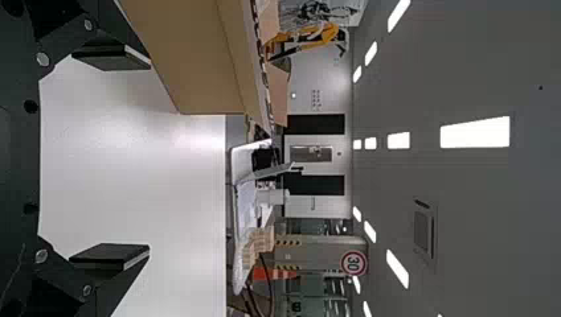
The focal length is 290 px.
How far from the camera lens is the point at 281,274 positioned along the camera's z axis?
4.911 m

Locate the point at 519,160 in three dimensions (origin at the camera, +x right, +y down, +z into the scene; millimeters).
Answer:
(1962, 25, 2333)

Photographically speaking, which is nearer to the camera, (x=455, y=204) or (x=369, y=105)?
(x=455, y=204)

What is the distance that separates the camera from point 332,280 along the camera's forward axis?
38.512 feet

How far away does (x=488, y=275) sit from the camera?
2.727m

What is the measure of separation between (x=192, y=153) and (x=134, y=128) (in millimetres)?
160

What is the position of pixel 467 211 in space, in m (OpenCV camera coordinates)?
(2.033, 0.596, 3.090)

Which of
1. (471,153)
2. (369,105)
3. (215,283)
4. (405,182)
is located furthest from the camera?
(369,105)

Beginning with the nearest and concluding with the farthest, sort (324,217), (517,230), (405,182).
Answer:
1. (517,230)
2. (405,182)
3. (324,217)

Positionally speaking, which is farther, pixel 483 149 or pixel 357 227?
pixel 357 227

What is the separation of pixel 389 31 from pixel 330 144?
547.0 cm

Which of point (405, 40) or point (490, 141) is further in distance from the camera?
point (405, 40)

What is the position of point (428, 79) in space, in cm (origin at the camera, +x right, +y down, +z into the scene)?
(215.7, -114.1, 417.3)

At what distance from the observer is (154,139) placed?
16.40 inches

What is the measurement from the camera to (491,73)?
106.46 inches

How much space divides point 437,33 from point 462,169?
6.396 feet

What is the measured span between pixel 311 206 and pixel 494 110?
8.907 meters

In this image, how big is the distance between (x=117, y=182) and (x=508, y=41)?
3215 mm

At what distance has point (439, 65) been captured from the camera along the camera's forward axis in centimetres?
379.3

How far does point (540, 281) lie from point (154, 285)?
2.848 meters

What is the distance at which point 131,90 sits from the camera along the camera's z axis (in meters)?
0.370

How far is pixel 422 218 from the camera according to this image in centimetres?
420.8

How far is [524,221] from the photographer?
227.2 centimetres
